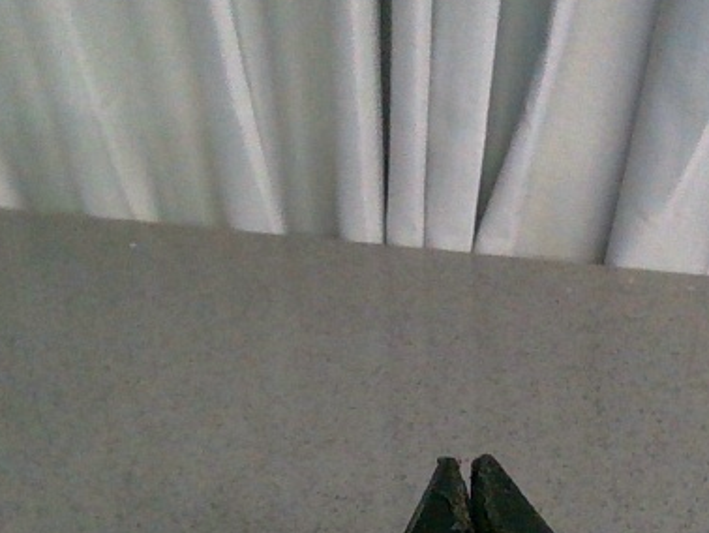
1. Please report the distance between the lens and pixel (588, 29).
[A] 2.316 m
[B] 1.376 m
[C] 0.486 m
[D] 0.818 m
C
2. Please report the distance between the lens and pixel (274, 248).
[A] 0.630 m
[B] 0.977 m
A
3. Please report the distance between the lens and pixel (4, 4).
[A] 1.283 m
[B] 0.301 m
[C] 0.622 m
C
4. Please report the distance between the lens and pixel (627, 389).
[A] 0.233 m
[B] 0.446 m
B
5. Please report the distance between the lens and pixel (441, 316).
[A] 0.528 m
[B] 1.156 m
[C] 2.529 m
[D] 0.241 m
A
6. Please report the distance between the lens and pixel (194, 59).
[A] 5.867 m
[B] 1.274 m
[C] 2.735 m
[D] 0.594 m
D
